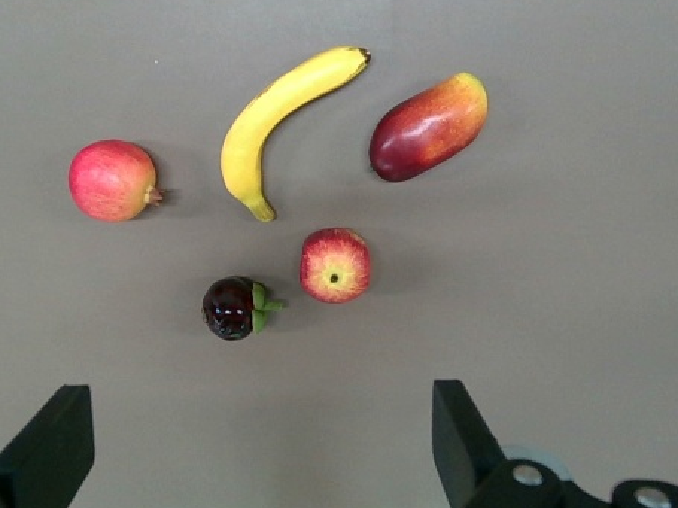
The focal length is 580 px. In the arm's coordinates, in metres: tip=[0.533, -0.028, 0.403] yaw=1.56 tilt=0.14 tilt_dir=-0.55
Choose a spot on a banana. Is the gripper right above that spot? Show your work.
Banana: pixel (333, 67)
Where the gripper would land: (321, 154)
Error right in the image ≈ 0.012 m
Error up in the image ≈ 0.085 m
Image right, in the arm's axes = (cos(yaw), sin(yaw)) = (cos(1.56), sin(1.56)) = (0.011, 1.000)
Image up, in the arm's axes = (-sin(yaw), cos(yaw)) = (-1.000, 0.011)
Move = error right × image right + error up × image up = 0.012 × (0.011, 1.000) + 0.085 × (-1.000, 0.011) = (-0.085, 0.013) m
Goal = tip + move = (0.533, -0.028) + (-0.085, 0.013) = (0.448, -0.015) m
Distance to move = √((-0.085)² + 0.013²) = 0.086 m
Lined up (within 0.02 m)? 0.086 ≥ 0.02, so no
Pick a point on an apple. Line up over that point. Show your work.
Apple: pixel (336, 256)
Where the gripper would land: (321, 154)
Error right in the image ≈ 0.015 m
Error up in the image ≈ -0.085 m
Image right, in the arm's axes = (cos(yaw), sin(yaw)) = (cos(1.56), sin(1.56)) = (0.011, 1.000)
Image up, in the arm's axes = (-sin(yaw), cos(yaw)) = (-1.000, 0.011)
Move = error right × image right + error up × image up = 0.015 × (0.011, 1.000) + (-0.085) × (-1.000, 0.011) = (0.085, 0.014) m
Goal = tip + move = (0.533, -0.028) + (0.085, 0.014) = (0.618, -0.014) m
Distance to move = √(0.085² + 0.014²) = 0.086 m
Already lined up (within 0.02 m)? 0.086 ≥ 0.02, so no
